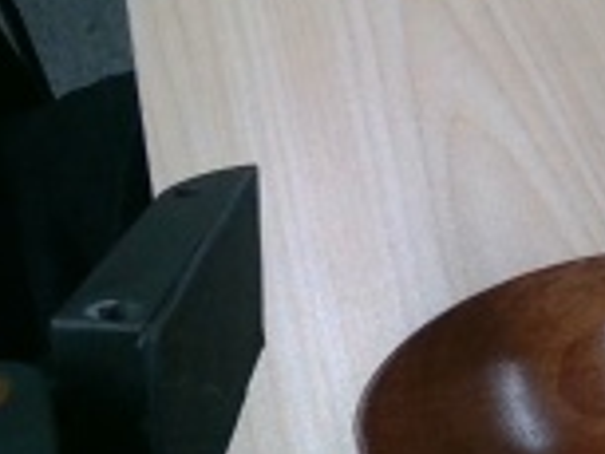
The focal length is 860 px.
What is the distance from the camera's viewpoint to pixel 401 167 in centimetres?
17.3

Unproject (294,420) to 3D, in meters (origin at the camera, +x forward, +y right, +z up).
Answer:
(0.160, -0.001, -0.035)

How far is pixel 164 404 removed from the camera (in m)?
0.071

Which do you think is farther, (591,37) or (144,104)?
(144,104)

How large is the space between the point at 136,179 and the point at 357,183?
16.0cm

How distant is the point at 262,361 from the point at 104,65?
105.3 cm

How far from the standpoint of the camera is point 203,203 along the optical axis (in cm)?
9.1

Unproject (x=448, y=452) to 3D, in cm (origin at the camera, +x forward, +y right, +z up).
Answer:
(13.5, 2.3, -3.5)

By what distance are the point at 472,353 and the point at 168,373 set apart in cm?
8.1

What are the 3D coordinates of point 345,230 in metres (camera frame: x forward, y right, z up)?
(0.172, 0.009, -0.001)

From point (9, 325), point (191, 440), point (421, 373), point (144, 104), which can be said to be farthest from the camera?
point (9, 325)

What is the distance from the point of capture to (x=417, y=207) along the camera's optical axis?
0.168 metres

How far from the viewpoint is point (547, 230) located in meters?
0.155

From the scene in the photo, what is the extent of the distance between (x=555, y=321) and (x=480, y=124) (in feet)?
0.154

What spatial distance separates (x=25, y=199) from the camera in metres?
0.331

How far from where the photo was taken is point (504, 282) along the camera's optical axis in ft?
0.465

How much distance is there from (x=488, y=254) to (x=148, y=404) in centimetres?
10.0

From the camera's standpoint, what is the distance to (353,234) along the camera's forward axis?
0.561ft

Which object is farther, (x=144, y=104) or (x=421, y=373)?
(x=144, y=104)

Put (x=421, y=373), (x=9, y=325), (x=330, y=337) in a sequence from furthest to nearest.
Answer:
(x=9, y=325)
(x=330, y=337)
(x=421, y=373)

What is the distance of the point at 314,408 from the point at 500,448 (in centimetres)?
3.7

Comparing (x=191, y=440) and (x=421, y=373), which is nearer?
(x=191, y=440)

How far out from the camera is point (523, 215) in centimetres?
15.9
